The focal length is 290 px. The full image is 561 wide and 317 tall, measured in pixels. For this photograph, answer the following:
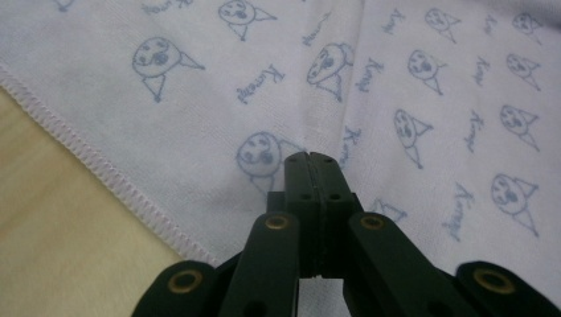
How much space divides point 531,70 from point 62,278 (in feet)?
1.11

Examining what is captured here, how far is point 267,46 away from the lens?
172mm

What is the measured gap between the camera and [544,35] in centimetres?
25.7

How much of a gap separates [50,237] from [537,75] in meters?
0.34

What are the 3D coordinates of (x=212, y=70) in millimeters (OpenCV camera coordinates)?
(-36, -47, 151)

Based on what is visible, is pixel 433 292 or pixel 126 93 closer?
pixel 433 292

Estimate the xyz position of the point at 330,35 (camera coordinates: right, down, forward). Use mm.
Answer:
(32, -81, 186)

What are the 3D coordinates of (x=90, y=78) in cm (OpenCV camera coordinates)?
(-8.1, -3.4, 12.1)

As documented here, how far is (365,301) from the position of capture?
67 millimetres

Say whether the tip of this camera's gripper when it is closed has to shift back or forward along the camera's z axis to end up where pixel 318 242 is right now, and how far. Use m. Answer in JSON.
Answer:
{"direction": "back", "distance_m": 0.033}

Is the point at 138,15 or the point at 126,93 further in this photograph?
the point at 138,15

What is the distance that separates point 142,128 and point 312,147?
3.05 inches

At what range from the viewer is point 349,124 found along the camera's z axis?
0.544 ft

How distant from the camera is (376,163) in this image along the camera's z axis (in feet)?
0.53

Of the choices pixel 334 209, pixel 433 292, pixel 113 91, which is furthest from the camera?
pixel 113 91

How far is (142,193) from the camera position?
9.8 centimetres

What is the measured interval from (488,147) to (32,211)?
0.823 feet

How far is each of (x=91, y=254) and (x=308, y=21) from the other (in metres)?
0.18

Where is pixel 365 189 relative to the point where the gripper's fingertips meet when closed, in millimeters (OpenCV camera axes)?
(33, 8, 31)

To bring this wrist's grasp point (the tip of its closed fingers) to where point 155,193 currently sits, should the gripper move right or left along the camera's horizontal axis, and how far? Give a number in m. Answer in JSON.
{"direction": "left", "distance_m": 0.053}

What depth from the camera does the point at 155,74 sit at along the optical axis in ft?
0.44

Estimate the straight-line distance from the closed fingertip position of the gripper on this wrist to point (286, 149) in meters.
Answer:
0.02

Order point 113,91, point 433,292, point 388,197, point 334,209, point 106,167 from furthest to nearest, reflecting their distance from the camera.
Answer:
1. point 388,197
2. point 113,91
3. point 106,167
4. point 334,209
5. point 433,292

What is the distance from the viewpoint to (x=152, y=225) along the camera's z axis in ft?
0.31

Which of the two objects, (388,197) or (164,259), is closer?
(164,259)

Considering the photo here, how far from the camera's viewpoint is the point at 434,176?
16.8 centimetres

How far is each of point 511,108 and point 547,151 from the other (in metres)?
0.04
